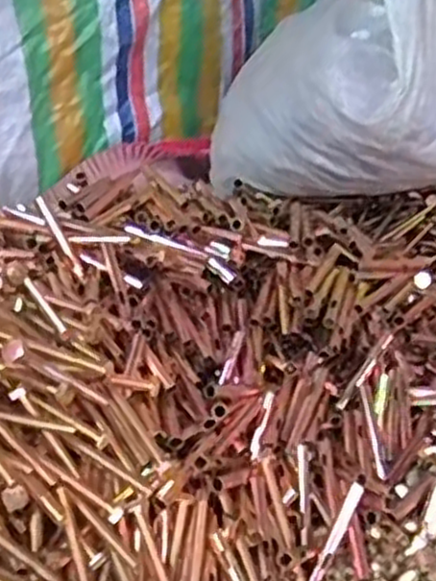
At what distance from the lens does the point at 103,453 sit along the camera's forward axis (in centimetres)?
53.8

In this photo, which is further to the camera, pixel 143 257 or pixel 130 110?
pixel 130 110

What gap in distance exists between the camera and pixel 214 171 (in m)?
1.160

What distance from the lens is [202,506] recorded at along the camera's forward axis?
549 millimetres

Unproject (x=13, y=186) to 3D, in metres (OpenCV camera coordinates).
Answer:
(-0.293, -0.148, 1.111)

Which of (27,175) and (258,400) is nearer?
(258,400)

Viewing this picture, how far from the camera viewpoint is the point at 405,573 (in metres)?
0.546

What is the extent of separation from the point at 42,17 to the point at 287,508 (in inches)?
29.55

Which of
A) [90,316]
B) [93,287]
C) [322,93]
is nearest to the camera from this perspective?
[90,316]

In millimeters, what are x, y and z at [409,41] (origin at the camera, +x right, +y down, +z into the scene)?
(203, -262, 820)

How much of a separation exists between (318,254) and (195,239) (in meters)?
0.146

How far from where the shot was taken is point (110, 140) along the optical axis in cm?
118.9

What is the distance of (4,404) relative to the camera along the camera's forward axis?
53.0 cm

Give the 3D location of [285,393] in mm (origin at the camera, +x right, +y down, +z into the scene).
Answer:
(60, 91, 663)

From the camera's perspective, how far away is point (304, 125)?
0.936 meters

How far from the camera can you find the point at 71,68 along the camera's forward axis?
1.094 meters

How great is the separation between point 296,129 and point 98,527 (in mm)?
602

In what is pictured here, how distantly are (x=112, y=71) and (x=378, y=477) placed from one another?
0.757m

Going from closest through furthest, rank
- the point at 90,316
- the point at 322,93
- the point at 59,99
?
the point at 90,316
the point at 322,93
the point at 59,99

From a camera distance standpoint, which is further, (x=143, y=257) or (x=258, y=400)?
(x=143, y=257)

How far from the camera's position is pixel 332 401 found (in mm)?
674

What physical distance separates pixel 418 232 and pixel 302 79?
0.923ft

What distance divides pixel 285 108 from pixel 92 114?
343 mm
